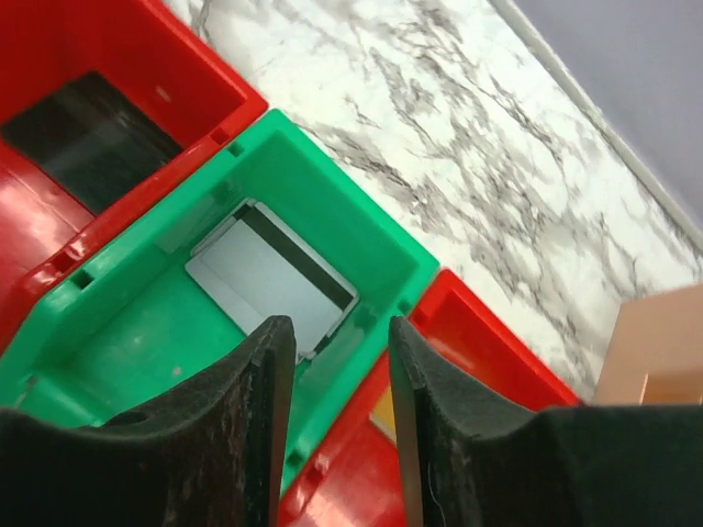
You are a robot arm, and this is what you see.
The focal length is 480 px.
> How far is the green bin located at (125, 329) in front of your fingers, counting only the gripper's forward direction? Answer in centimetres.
Moving straight along its axis, the tool tip reaches the level of the green bin after 5.6 centimetres.
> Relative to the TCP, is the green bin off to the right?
Nope.
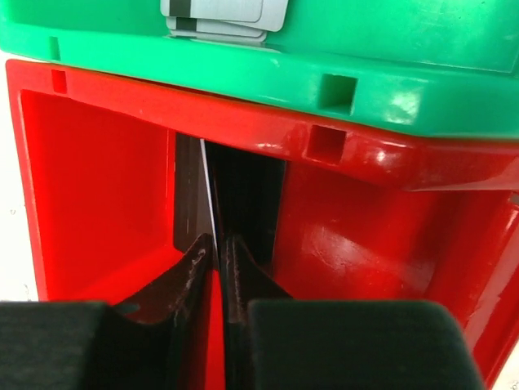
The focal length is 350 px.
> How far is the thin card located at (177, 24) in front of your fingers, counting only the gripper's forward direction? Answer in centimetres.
Moving straight along its axis, the tool tip reaches the level of the thin card located at (177, 24) after 8.4 centimetres.
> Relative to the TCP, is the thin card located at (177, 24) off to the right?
Nope.
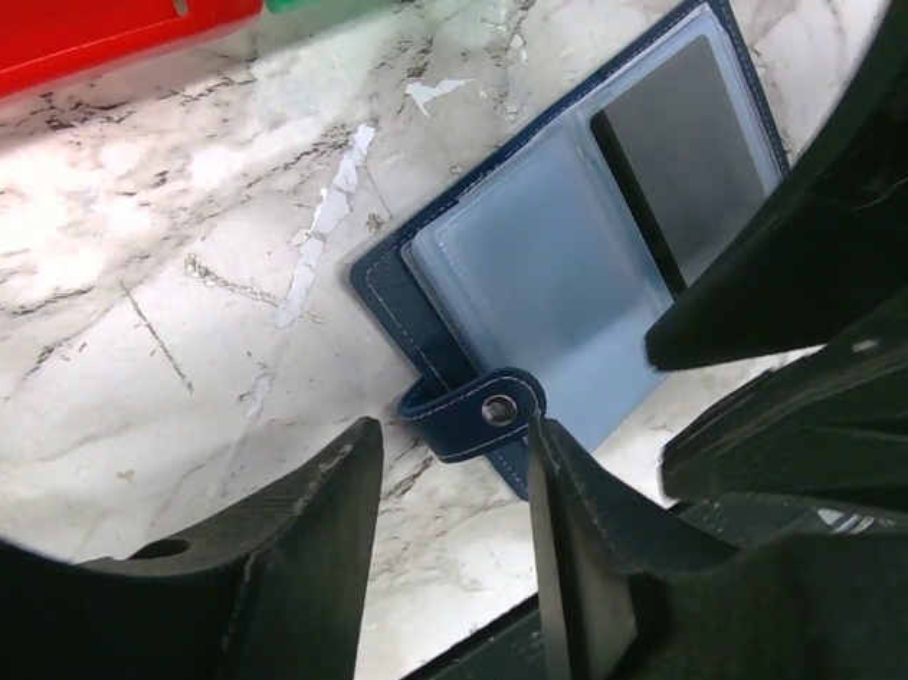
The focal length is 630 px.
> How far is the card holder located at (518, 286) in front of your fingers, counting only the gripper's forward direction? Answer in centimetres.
Moving straight along its axis, the tool tip reaches the level of the card holder after 5.3 centimetres.
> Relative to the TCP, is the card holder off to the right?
Yep.
